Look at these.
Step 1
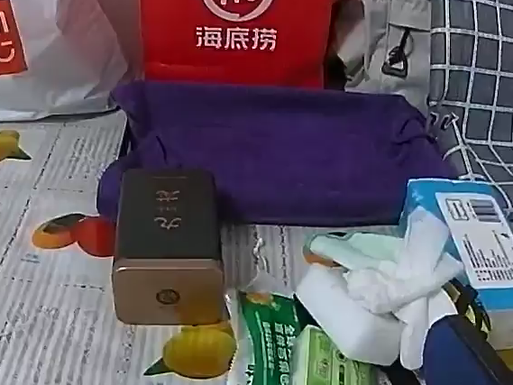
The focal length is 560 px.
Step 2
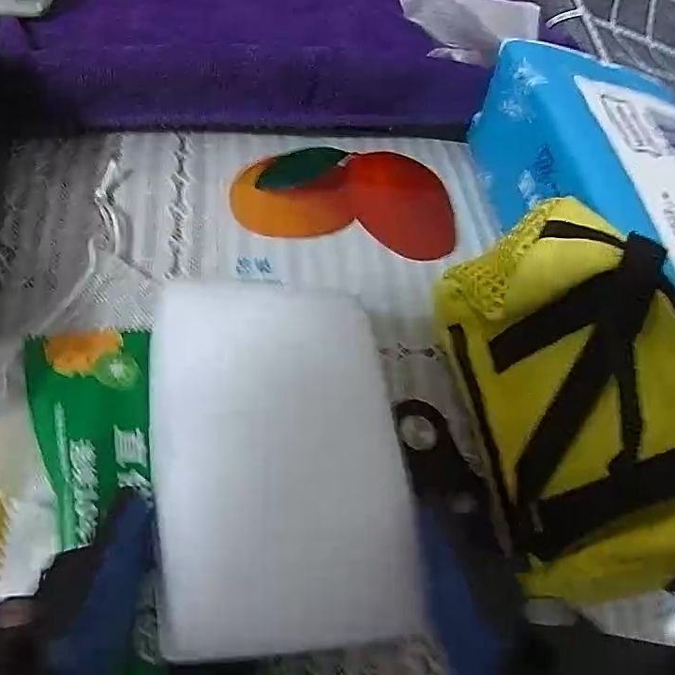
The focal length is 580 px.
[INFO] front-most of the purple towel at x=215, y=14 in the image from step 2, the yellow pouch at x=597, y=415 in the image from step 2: The yellow pouch
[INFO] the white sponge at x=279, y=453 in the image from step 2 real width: 5.3 centimetres
